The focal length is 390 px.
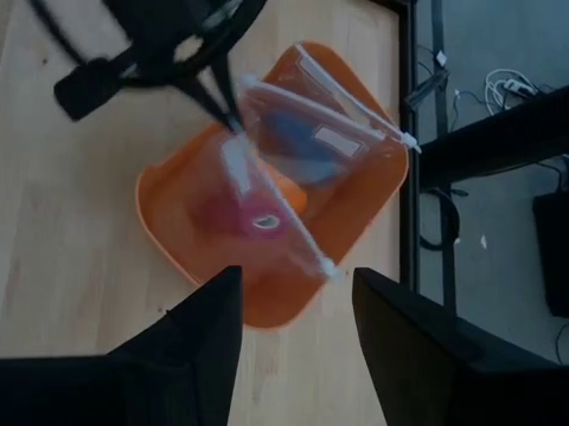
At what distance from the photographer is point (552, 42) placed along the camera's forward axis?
96.77 inches

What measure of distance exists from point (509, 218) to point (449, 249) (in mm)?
455

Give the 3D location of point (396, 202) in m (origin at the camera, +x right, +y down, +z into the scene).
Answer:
(0.164, -0.015, 0.576)

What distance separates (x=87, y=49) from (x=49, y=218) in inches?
7.60

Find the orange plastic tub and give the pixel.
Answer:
(176, 194)

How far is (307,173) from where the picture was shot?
0.463m

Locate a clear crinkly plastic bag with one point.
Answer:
[249, 204]

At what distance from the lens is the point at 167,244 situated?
1.350 ft

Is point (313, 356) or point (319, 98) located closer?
point (319, 98)

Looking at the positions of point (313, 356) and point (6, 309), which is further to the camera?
point (313, 356)

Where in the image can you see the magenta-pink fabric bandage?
(227,215)

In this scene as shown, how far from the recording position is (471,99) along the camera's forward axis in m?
2.011

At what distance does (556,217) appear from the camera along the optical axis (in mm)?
1949

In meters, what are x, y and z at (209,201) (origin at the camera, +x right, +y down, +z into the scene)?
(-0.082, -0.012, 0.413)

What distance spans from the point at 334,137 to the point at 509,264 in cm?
178.7

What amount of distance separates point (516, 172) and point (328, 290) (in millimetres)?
1902

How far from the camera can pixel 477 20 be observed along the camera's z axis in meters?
2.148

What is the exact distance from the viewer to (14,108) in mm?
370

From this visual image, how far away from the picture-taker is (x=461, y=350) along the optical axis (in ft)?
0.204

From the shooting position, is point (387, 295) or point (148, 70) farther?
point (148, 70)
